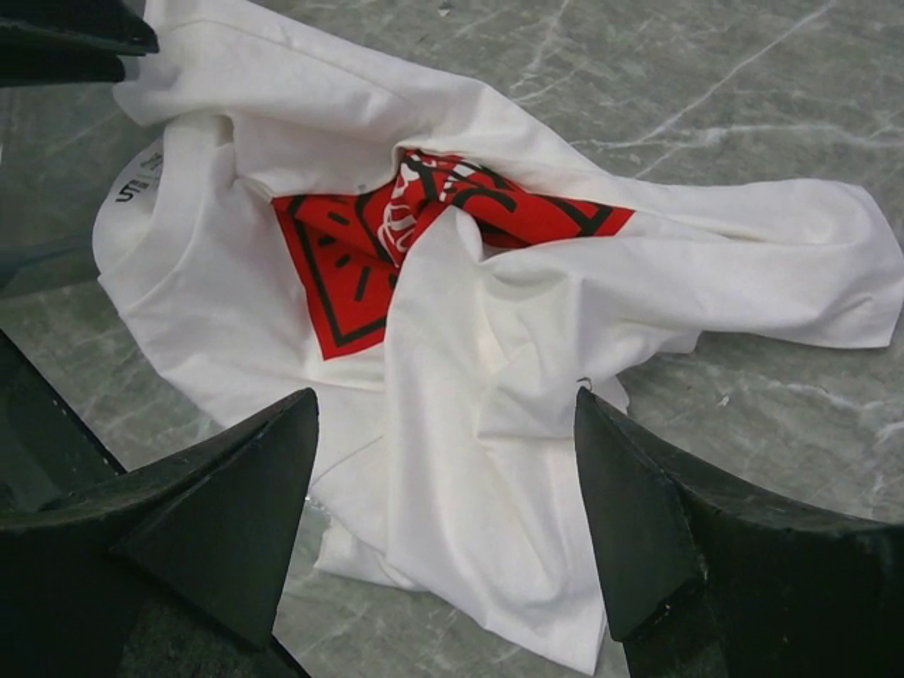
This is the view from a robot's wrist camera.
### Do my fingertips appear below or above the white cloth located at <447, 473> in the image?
The fingertips appear above the white cloth located at <447, 473> in the image.

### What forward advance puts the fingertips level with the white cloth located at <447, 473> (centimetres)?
Close to 6.5 cm.

